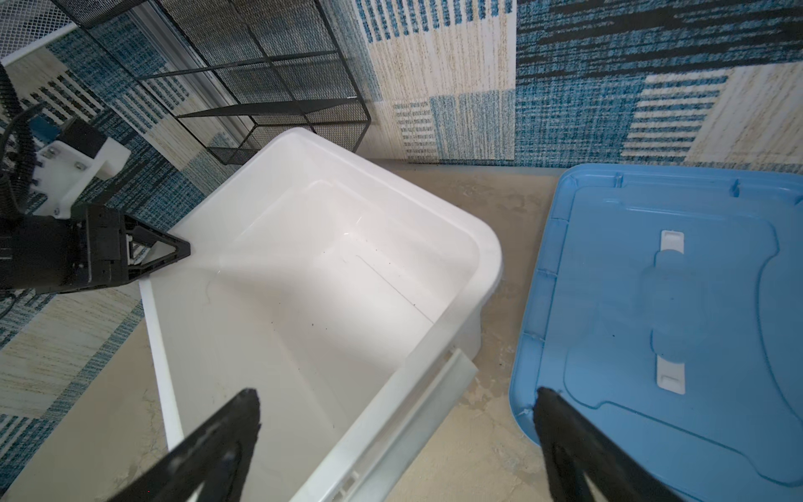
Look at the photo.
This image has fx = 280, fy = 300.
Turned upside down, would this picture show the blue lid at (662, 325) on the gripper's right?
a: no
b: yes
a: no
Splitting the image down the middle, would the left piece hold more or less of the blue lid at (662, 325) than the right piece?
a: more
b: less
b: less
